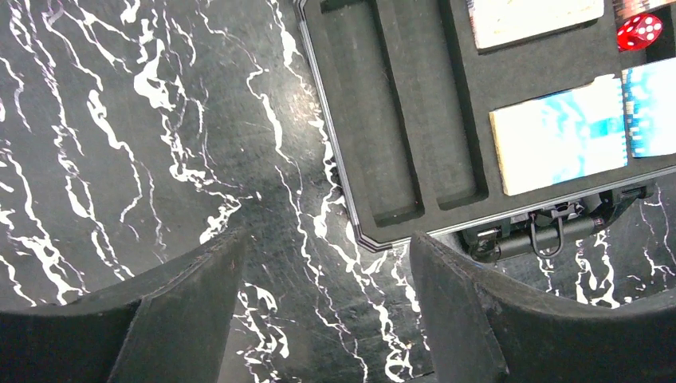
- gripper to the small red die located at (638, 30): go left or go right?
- I'm going with right.
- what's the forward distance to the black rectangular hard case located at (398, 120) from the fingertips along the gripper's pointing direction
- 14.2 centimeters in the pointing direction.
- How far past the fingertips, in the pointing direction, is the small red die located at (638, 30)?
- 16.1 centimeters forward.
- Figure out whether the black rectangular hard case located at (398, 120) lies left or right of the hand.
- Looks like right.
